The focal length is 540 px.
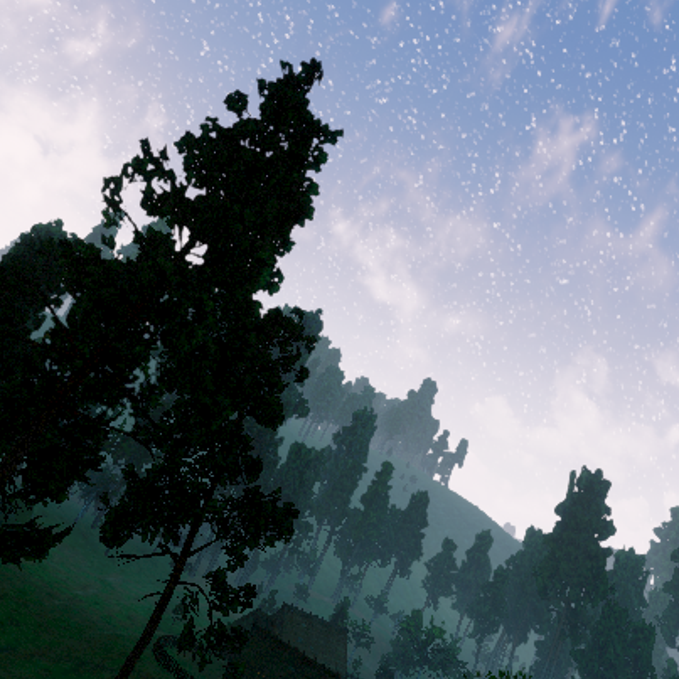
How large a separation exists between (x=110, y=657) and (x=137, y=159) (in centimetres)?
5579

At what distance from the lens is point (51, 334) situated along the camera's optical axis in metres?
39.3

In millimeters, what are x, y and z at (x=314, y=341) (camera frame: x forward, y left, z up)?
(36737, 1691, 313)

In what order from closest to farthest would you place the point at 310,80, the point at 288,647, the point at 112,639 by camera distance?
the point at 310,80
the point at 112,639
the point at 288,647

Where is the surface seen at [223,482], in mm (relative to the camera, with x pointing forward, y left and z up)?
(31167, 6353, -7402)

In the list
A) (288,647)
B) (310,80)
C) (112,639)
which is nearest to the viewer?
(310,80)

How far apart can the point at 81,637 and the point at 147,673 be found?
9389 mm

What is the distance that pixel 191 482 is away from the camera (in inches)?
1179

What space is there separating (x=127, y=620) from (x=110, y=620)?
359cm

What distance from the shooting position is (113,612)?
79.1m

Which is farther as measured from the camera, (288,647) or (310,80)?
(288,647)

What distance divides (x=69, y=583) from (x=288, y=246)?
225 ft

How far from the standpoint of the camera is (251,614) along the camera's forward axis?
87.0m

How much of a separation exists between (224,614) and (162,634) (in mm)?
54458

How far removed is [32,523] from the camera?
37.9 metres

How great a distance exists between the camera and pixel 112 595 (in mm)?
84766

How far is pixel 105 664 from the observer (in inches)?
2348

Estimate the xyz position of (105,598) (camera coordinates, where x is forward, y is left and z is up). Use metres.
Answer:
(82.40, 32.73, -34.98)

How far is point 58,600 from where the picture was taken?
72.3 metres

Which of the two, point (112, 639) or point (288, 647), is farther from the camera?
point (288, 647)

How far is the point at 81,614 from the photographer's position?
237 feet

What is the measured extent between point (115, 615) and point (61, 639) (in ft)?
53.6
